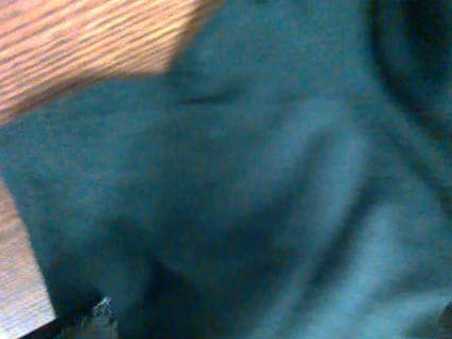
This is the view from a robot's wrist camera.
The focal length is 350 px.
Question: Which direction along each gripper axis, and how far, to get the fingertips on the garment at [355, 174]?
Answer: right: 2.8 centimeters, then up: 2.5 centimeters, then forward: 4.4 centimeters

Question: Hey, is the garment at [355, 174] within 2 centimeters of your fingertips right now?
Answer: no

